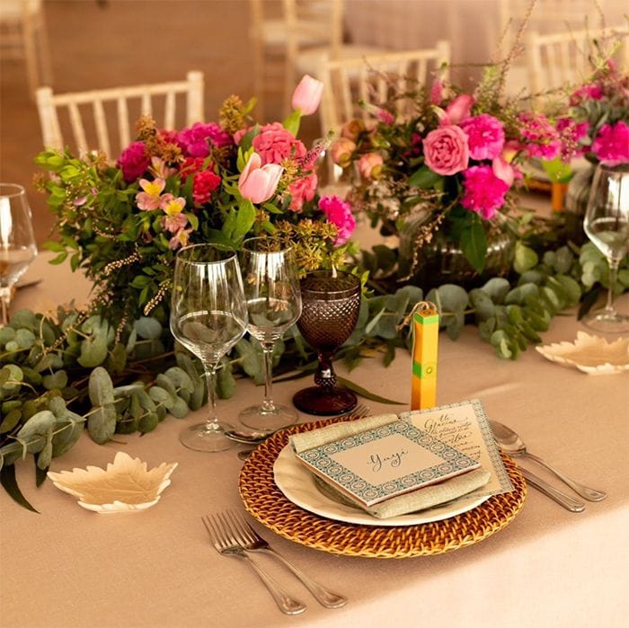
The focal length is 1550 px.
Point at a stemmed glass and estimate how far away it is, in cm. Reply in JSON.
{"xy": [207, 325], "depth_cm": 181.0}
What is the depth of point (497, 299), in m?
2.27
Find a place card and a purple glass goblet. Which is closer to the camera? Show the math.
Place card: pixel (385, 462), depth ≈ 173.1 cm
Purple glass goblet: pixel (327, 337), depth ≈ 195.1 cm
Comparison: 173.1 < 195.1
Closer to the camera: place card
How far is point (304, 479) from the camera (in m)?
1.75
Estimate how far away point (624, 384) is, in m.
2.06
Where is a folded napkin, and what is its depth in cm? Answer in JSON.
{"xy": [399, 500], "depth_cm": 166.5}
